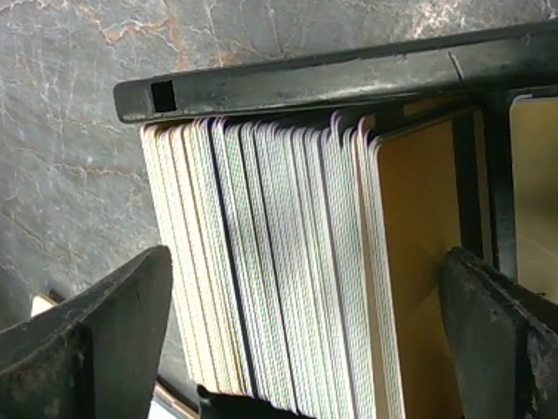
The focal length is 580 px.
Q: Check whether the distance from the camera to the spot at <378, 185> exceeds 26 cm.
[A] No
[B] Yes
A: A
Q: Distance of the spot at <323, 289> relative to the spot at <62, 262>?
[A] 29.8 cm
[B] 20.6 cm
A: B
Q: Say the depth of the spot at <428, 61>.
[A] 6.7 cm
[B] 19.8 cm
[C] 13.8 cm
[D] 9.6 cm
A: D
Q: Need depth of the spot at <252, 133> from the camera.
[A] 15.1 cm
[B] 6.9 cm
A: A
